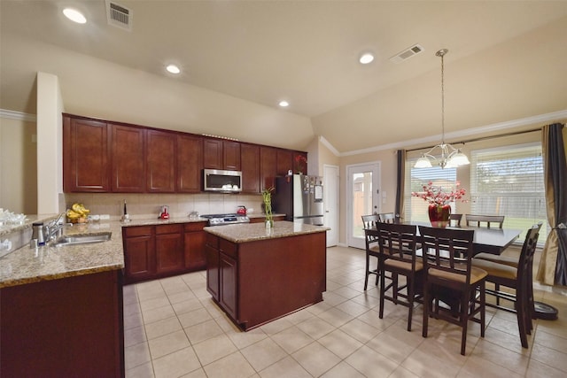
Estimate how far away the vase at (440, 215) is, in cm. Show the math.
Endpoints: (439, 204), (439, 227)
Real size ≈ 28.9 cm
Apparent size = 227 - 204 = 23 px
Focal length ≈ 230 px
Distance from the camera = focal length · real size / apparent size = 230 · 28.9 / 23 = 289.0 cm
